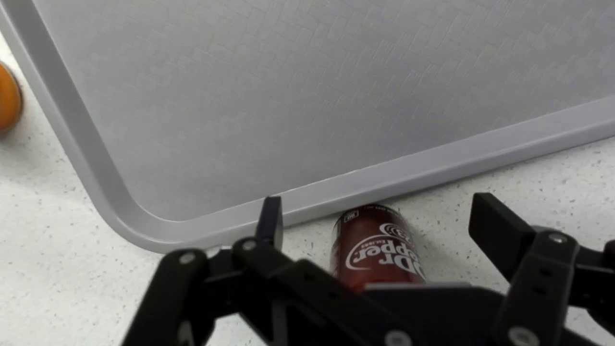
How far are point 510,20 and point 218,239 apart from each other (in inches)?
9.35

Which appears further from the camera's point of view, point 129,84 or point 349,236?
point 129,84

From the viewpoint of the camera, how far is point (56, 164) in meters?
0.270

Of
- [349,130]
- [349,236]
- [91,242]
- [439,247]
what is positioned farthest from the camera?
[91,242]

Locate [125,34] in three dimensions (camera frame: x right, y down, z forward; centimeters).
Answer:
(-12.3, -9.0, 23.3)

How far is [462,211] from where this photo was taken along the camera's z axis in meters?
0.250

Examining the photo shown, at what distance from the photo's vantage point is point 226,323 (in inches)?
11.79

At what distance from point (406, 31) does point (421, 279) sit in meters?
0.146

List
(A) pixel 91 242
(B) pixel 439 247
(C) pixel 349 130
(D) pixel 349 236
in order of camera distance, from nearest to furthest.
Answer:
(D) pixel 349 236 < (C) pixel 349 130 < (B) pixel 439 247 < (A) pixel 91 242

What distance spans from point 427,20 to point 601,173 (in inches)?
6.10

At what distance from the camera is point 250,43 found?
228mm

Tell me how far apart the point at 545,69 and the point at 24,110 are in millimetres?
358

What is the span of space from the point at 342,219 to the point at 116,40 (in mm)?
195

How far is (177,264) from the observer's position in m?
0.102

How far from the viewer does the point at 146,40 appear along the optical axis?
9.19 inches

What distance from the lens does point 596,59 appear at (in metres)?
0.211

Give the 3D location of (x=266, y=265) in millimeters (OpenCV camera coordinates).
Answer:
(-13, 28, 101)

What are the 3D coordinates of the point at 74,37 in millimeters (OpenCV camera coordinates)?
(-159, -89, 237)

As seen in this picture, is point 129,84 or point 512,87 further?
point 129,84

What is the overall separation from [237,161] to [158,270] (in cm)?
15.6

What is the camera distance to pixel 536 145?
0.703 ft

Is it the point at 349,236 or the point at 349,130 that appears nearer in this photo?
the point at 349,236

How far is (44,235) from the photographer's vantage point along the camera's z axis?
0.290 metres
